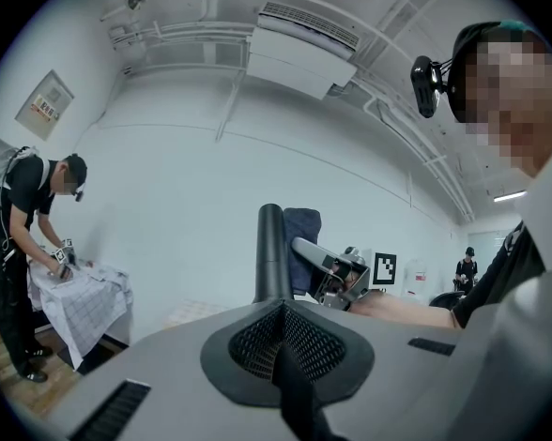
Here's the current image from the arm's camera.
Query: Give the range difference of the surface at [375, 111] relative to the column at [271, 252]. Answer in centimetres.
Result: 104.7
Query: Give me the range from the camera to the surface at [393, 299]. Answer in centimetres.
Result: 18.6
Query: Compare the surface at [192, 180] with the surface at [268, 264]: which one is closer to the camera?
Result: surface at [268, 264]
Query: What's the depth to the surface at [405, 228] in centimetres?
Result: 151.6
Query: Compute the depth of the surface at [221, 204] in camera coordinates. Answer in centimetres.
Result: 105.4
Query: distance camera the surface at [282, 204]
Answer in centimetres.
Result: 116.2
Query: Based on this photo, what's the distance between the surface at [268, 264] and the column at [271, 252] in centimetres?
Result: 1.5
